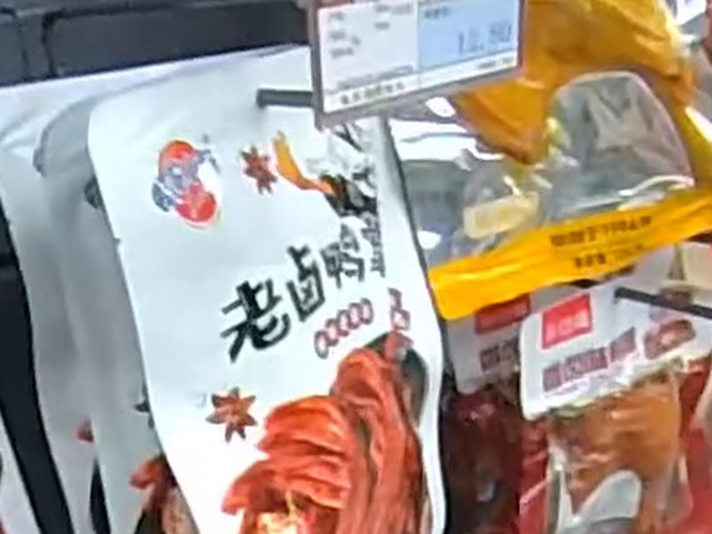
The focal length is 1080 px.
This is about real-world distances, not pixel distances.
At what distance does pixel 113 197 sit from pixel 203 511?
113 millimetres

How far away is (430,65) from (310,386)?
5.34 inches

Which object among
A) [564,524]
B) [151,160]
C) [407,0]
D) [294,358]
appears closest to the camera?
[407,0]

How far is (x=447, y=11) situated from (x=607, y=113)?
0.178 metres

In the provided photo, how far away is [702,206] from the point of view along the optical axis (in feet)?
1.597

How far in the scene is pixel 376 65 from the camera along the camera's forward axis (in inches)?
12.33

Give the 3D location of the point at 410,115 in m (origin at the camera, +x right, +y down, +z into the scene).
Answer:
(0.024, -0.065, 0.482)

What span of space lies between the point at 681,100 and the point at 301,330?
19.7cm

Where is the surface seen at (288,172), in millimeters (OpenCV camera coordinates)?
(-25, -35, 417)

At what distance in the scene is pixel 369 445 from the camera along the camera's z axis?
435 millimetres

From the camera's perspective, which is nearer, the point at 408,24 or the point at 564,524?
the point at 408,24

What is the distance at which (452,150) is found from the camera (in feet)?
1.599

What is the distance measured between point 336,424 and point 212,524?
6.5cm

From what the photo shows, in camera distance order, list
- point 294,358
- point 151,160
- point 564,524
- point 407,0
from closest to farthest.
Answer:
point 407,0 → point 151,160 → point 294,358 → point 564,524

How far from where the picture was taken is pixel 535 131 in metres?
0.482

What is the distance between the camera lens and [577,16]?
1.498 feet

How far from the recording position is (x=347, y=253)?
0.438 meters

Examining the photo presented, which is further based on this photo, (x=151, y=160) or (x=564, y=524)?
(x=564, y=524)

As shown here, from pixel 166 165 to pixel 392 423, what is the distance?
0.156m

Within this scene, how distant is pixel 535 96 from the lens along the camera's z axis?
0.471 m

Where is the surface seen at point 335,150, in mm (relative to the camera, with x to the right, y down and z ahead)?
(-8, -46, 445)

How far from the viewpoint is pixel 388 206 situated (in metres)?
0.490
